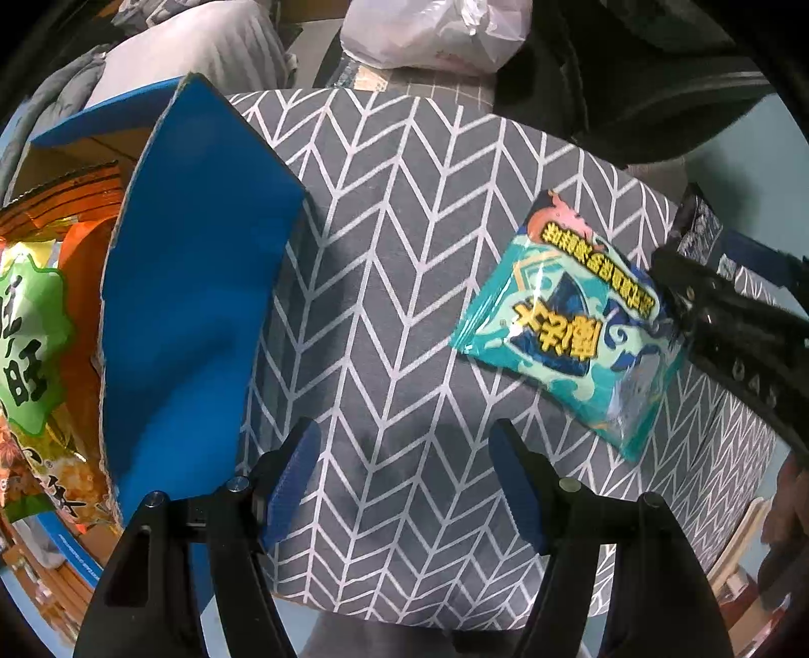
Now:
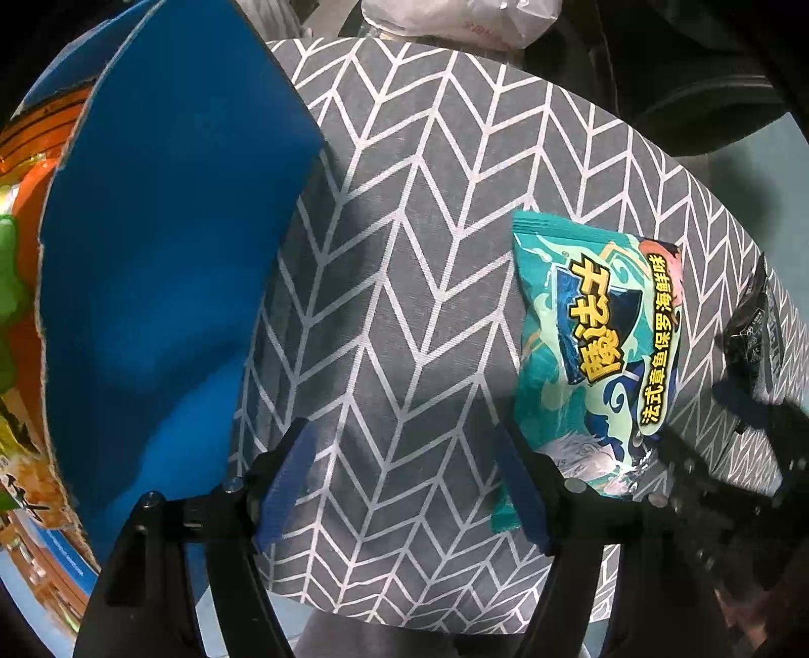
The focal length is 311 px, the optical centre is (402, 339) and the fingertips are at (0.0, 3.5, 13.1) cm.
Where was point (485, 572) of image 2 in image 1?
[471, 567]
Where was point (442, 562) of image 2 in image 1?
[429, 557]
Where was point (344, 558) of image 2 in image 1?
[341, 555]
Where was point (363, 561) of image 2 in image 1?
[357, 557]
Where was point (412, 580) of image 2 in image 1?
[403, 575]
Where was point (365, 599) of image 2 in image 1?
[362, 595]
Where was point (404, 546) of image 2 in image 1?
[393, 542]
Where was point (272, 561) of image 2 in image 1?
[276, 562]
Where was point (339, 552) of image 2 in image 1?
[335, 550]
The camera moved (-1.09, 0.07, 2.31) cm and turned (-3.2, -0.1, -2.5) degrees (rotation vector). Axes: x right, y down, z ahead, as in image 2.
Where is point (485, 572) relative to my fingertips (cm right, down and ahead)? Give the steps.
Match in image 1: (471, 567)
Lens distortion: too large to triangulate
Estimated depth ≈ 13.7 cm
Right of the camera ≈ 4.8 cm
Down from the camera ≈ 13.4 cm
From the fingertips = (right, down, depth) - fingertips = (4.8, 13.4, 13.7) - (0.0, 3.5, 13.1) = (4.8, 9.9, 0.6) cm
Would closing now pinch that exact spot? no
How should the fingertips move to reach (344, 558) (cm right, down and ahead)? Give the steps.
Match in image 1: (341, 555)
Lens distortion: large, but it has little effect on this depth
With the camera's turn undone = (341, 555) rotated by (3.2, 0.1, 2.5) degrees = (335, 527)
Disparity in y = 527 - 558 = -31 px
Pixels from centre = 527 - 339 = 188 px
Depth = (focal length × move down - pixels from centre × move ahead) / disparity = (311 × 0.07 - 188 × 2.31) / (-31) = (21.77 - 434.28) / (-31) = -412.51 / (-31) = 13.3 cm
Right of the camera ≈ -3.1 cm
Down from the camera ≈ 11.6 cm
From the fingertips = (right, down, depth) - fingertips = (-3.1, 11.6, 13.3) - (0.0, 3.5, 13.1) = (-3.1, 8.1, 0.2) cm
Would closing now pinch that exact spot? no
